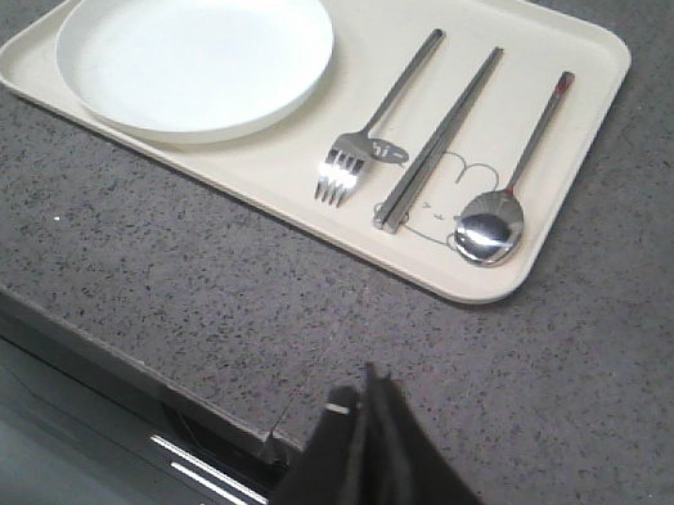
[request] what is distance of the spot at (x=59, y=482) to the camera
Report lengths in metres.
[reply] ~1.076 m.
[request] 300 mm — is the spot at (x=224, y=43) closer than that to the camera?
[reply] No.
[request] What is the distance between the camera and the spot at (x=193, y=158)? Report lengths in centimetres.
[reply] ~39.8 cm.
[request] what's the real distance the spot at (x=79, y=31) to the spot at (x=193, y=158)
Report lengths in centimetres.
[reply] ~14.5 cm.
